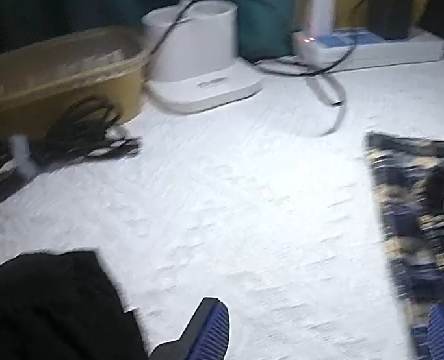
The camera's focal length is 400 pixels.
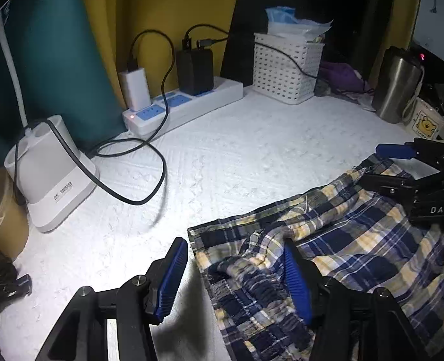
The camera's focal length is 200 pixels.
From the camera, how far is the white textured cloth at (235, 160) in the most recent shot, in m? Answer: Approx. 0.210 m
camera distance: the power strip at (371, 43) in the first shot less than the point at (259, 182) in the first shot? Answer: No
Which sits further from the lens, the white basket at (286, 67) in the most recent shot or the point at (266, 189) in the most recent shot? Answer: The white basket at (286, 67) in the most recent shot
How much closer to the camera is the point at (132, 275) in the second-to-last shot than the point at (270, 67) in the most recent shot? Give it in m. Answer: 0.071 m
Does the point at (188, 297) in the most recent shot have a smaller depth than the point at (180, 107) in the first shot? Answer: Yes
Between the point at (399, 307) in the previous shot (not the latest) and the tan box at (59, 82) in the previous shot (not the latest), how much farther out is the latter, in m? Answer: Approx. 0.098 m
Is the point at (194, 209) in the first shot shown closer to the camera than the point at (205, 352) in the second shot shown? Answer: No
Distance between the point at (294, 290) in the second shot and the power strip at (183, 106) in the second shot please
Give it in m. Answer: Approx. 0.244 m
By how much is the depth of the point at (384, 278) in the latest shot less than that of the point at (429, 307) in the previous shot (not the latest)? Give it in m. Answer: 0.086 m
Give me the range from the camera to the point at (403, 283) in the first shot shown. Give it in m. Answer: Approx. 0.188 m
